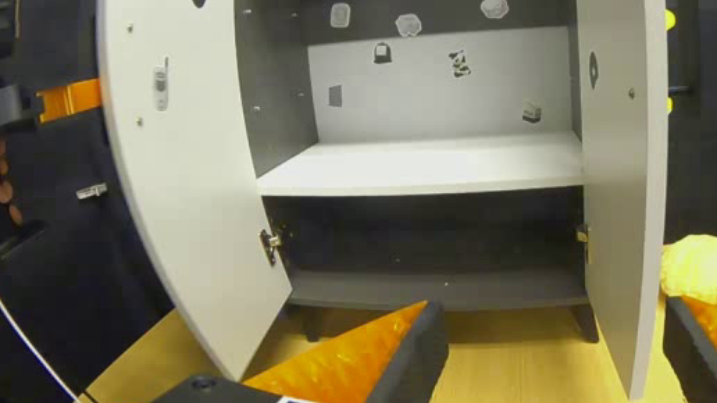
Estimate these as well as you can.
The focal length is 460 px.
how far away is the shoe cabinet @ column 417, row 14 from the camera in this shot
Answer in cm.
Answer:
75cm
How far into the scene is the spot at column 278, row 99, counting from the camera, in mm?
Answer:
756mm
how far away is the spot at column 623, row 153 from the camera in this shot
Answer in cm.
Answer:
30cm
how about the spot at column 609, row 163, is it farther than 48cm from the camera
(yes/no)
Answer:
No
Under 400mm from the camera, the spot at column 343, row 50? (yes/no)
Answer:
No
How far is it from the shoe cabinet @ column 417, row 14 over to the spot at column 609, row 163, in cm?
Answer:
54cm
